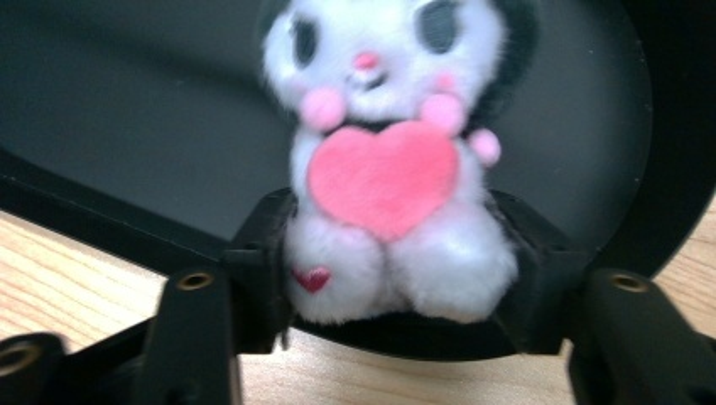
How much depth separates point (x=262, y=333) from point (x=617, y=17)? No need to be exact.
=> I'd say 4 cm.
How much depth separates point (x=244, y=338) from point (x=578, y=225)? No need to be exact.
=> I'd say 4 cm.
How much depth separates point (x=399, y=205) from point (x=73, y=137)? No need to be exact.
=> I'd say 7 cm.
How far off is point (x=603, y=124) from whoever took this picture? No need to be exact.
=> That's 12 cm.
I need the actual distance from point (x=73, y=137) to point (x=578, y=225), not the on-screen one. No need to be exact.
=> Just about 18 cm.
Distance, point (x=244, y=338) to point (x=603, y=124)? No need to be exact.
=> 13 cm or so.
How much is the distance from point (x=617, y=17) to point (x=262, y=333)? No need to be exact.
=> Just about 15 cm.
